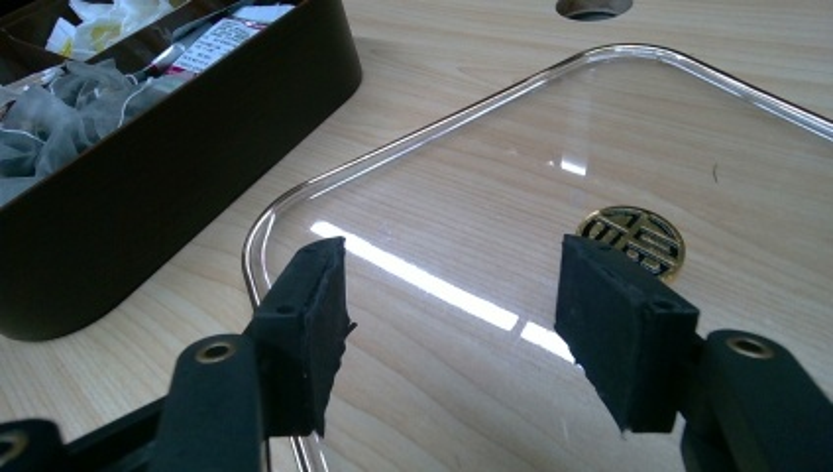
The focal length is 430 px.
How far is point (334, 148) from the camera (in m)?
0.246
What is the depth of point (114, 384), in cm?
17.3
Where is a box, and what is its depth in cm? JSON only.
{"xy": [103, 221], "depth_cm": 18.0}
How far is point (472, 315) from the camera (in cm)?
16.4
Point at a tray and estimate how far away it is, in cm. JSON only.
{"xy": [629, 128], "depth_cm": 21.2}
